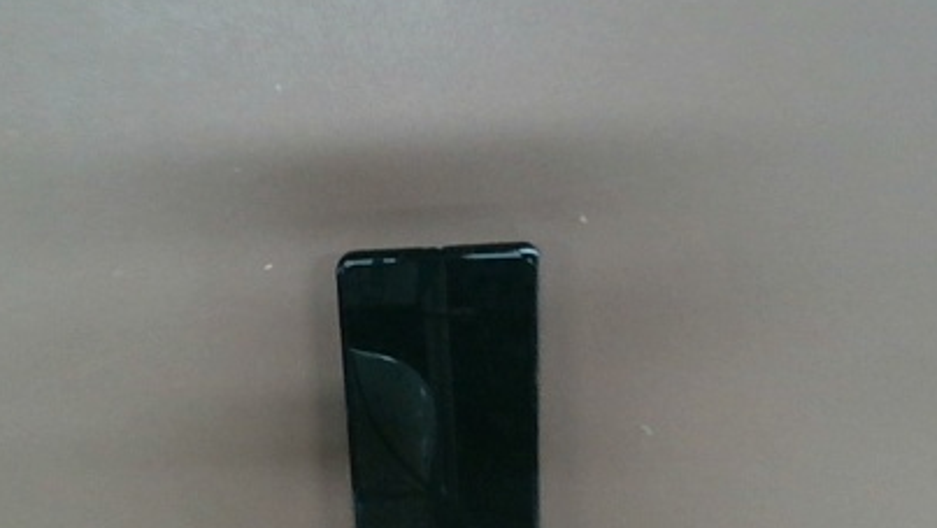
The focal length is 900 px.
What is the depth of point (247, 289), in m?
0.322
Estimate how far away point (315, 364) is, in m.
0.332
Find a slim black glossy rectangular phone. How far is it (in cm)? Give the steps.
Pixel: (438, 324)
Edge pixels: (349, 443), (535, 436)
Span in pixels = √((535 − 349)² + (443 − 436)²) = 186 px
Real span ≈ 6.9 cm
Depth = focal length × real span ÷ span in pixels = 900 × 6.9 ÷ 186 = 33.4 cm
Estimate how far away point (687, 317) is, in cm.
33.5
